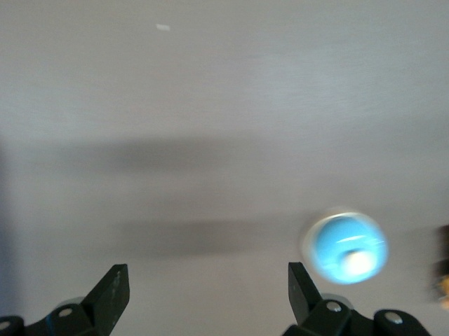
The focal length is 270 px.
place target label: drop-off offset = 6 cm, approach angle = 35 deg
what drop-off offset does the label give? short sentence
The drop-off offset is 6 cm.
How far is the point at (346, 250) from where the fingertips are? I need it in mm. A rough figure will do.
about 116 millimeters
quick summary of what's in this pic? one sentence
A blurry view of a plain grey surface with a shiny blue round object on the right, two black gripper fingers at the bottom, and a dark and orange-brown item cut off at the right edge.
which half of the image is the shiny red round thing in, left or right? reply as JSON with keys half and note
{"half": "right", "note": "the shiny round thing is blue, not red"}
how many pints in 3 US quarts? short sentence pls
3 US quarts is 6 US pints.
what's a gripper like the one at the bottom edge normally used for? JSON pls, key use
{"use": "grasping and holding objects"}
